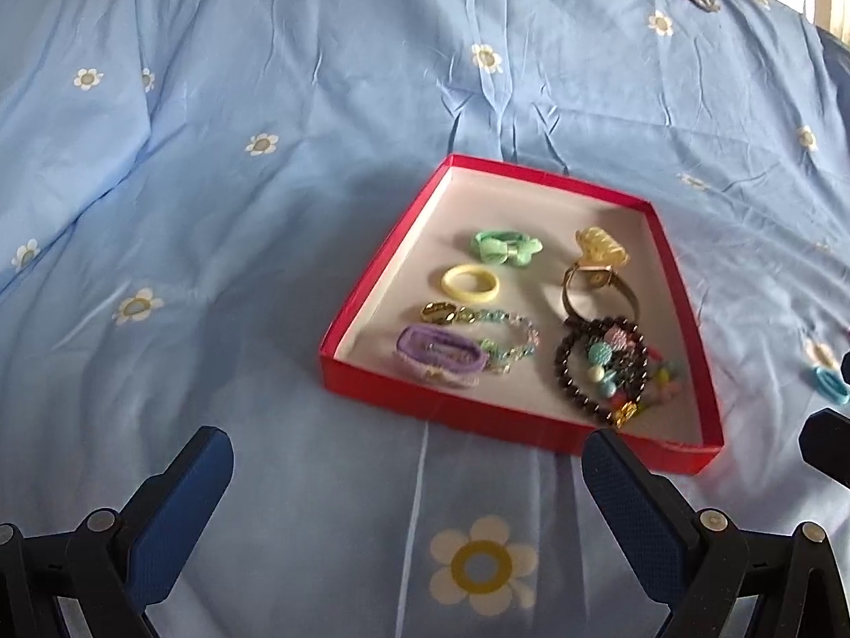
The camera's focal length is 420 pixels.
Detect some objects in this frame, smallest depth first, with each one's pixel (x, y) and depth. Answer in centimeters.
dark beaded bracelet: [630, 371]; 21.4 cm
colorful beaded bracelet: [664, 383]; 21.4 cm
purple hair tie: [431, 352]; 21.8 cm
colorful beaded bracelet: [617, 352]; 22.1 cm
colorful beaded bracelet: [500, 360]; 22.9 cm
yellow hair claw clip: [600, 250]; 28.3 cm
yellow hair tie: [489, 283]; 28.4 cm
colorful beaded bracelet: [518, 249]; 29.0 cm
red shallow box: [465, 196]; 38.3 cm

